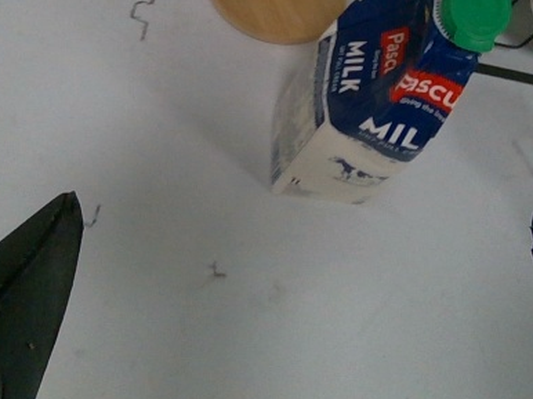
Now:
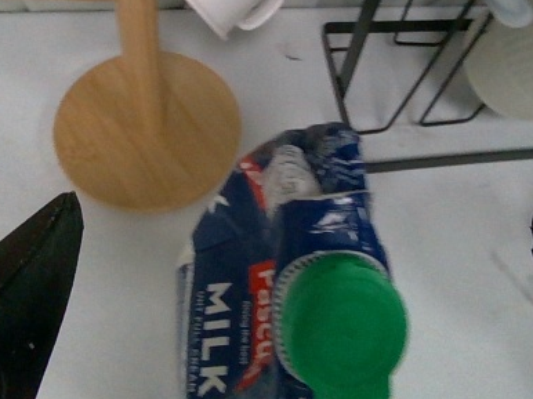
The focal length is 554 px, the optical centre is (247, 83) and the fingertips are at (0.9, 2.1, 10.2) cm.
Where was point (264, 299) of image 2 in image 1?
[391, 48]
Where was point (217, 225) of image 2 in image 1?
[362, 9]
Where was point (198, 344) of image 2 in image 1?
[339, 70]
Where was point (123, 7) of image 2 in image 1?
out of view
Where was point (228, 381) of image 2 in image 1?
[360, 86]
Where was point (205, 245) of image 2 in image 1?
[347, 23]
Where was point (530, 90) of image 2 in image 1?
out of view
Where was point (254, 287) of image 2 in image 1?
[384, 43]
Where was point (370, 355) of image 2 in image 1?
[489, 20]
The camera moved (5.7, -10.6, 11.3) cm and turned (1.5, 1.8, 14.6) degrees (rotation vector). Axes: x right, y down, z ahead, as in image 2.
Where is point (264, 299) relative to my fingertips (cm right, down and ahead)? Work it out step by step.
Same point in image 1: (391, 48)
Lens distortion: small
Corrected for the turn = (391, 48) rotated by (-1.5, -1.8, -14.6) degrees = (361, 30)
Disparity in y = 30 - 299 = -269 px
Pixels from centre = 30 - 83 = -53 px
Depth = (focal length · move down - pixels from centre · move ahead) / disparity = (554 · (-10.6) - (-53) · 11.3) / (-269) = (-5872.4 - (-598.9)) / (-269) = -5273.5 / (-269) = 19.6 cm
Right of the camera = (x - centre x) · depth / focal length = (264 - 247) · 19.6 / 554 = 0.6 cm
Down from the camera = (y - centre y) · depth / focal length = (299 - 83) · 19.6 / 554 = 7.6 cm
Offset = (right, down, depth) - fingertips = (0.6, 7.6, 19.6) - (0.9, 2.1, 10.2) = (-0.3, 5.5, 9.4) cm
Between the fingers? no
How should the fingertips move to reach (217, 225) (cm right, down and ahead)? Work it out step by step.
Same point in image 1: (362, 9)
Lens distortion: small
Corrected for the turn = (362, 9) rotated by (-1.5, -1.8, -14.6) degrees = (323, 0)
Disparity in y = 0 - 225 = -225 px
Pixels from centre = 0 - 83 = -83 px
Depth = (focal length · move down - pixels from centre · move ahead) / disparity = (554 · (-10.6) - (-83) · 11.3) / (-225) = (-5872.4 - (-937.9)) / (-225) = -4934.5 / (-225) = 21.9 cm
Right of the camera = (x - centre x) · depth / focal length = (217 - 247) · 21.9 / 554 = -1.2 cm
Down from the camera = (y - centre y) · depth / focal length = (225 - 83) · 21.9 / 554 = 5.6 cm
Offset = (right, down, depth) - fingertips = (-1.2, 5.6, 21.9) - (0.9, 2.1, 10.2) = (-2.1, 3.5, 11.7) cm
Between the fingers? no
